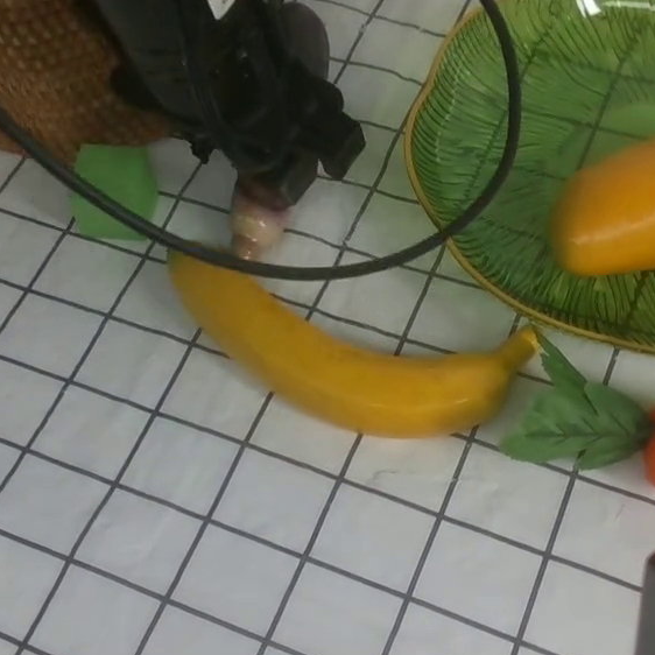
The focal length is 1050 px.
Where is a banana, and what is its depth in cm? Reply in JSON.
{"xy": [391, 396], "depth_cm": 46.2}
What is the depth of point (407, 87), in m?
0.597
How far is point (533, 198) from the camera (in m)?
0.547
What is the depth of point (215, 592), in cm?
45.6
